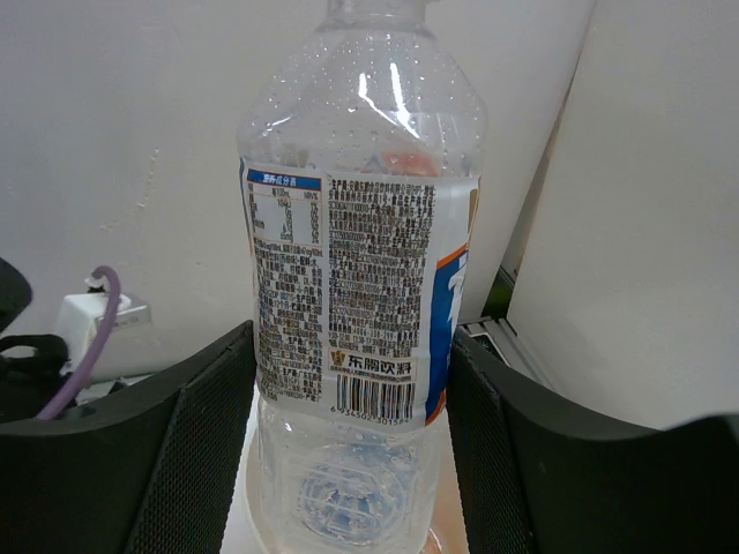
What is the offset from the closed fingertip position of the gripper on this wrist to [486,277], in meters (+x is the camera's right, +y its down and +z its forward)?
(0.204, -0.027, 0.618)

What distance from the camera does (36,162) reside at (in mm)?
458

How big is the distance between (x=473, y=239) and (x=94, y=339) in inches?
20.85

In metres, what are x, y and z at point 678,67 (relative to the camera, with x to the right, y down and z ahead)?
(0.281, -0.197, 0.407)

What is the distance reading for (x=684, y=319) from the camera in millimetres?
438

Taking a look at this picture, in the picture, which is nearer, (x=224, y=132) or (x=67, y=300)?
(x=67, y=300)

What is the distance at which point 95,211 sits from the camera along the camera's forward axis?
51.0 cm

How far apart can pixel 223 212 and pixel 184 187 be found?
55 millimetres

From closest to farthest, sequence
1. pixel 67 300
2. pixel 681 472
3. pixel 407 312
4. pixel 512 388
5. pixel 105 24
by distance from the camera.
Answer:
pixel 681 472
pixel 512 388
pixel 407 312
pixel 67 300
pixel 105 24

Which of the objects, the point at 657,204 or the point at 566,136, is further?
the point at 566,136

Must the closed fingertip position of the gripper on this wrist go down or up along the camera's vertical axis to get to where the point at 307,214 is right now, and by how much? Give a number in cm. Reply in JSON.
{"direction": "up", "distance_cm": 3.3}

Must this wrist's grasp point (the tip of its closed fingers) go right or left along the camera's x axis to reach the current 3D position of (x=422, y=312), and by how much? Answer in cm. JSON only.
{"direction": "right", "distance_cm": 1.9}

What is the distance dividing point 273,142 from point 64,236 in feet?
1.72

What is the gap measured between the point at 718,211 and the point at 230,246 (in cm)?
52.5

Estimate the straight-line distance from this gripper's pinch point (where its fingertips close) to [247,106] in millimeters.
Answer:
403

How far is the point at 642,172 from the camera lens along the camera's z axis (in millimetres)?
460

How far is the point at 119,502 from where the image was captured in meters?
0.07

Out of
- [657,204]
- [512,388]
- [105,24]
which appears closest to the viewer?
[512,388]

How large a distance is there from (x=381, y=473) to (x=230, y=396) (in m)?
0.06

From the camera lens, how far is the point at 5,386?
30.1cm

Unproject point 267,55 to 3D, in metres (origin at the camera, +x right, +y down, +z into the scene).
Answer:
(-0.102, -0.227, 0.447)

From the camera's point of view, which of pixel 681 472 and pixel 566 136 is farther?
pixel 566 136

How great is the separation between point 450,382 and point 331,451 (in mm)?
43

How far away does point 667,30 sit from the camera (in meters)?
0.41

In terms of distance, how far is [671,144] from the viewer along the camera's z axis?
0.42 metres

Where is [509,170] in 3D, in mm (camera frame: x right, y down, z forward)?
(193, -157, 623)

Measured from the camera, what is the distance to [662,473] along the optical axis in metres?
0.04
